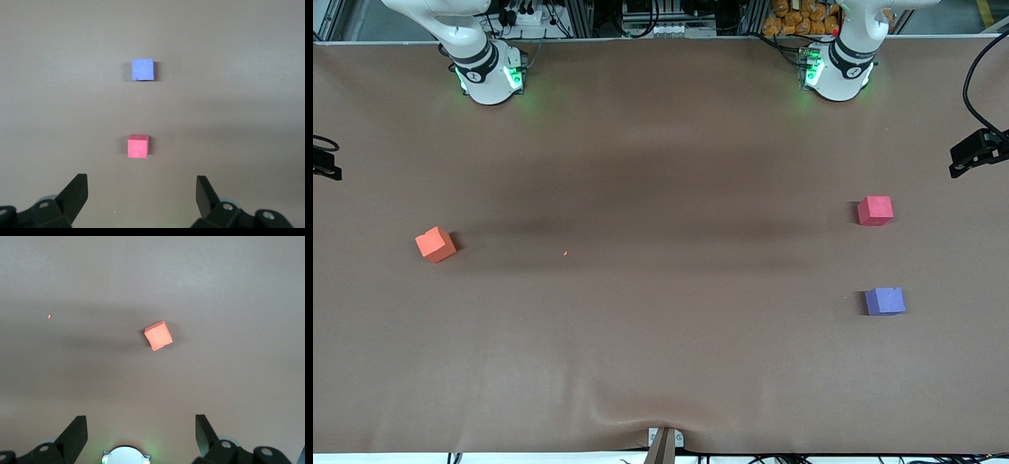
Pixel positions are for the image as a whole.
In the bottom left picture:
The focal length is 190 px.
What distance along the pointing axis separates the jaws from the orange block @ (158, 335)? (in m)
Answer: Approx. 0.364 m.
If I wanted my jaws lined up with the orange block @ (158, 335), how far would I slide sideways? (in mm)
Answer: 28 mm right, roughly.
